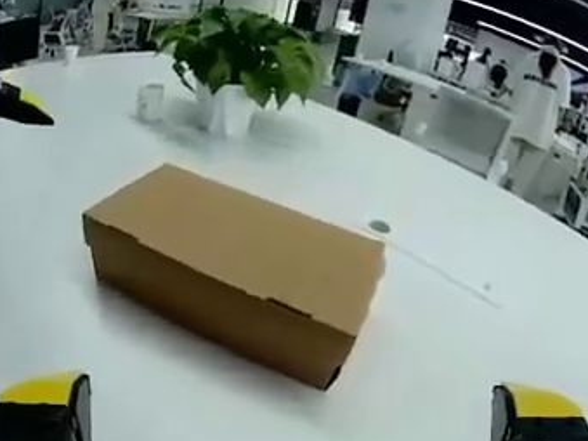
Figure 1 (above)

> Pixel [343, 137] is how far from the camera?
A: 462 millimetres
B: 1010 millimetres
B: 1010 millimetres
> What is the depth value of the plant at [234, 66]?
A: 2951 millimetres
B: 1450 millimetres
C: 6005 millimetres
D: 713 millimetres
D: 713 millimetres
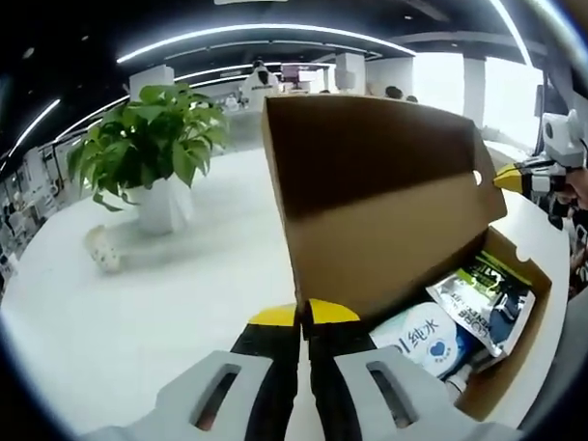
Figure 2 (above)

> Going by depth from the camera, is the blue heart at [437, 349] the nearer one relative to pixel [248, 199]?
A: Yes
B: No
A: Yes
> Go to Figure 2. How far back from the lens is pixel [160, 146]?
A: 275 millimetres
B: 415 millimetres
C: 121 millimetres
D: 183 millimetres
A: 275 millimetres
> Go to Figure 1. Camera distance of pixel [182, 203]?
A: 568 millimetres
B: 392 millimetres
B: 392 millimetres
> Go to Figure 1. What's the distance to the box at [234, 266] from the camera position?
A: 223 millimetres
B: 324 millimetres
B: 324 millimetres
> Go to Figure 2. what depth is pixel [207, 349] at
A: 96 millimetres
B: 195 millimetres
B: 195 millimetres
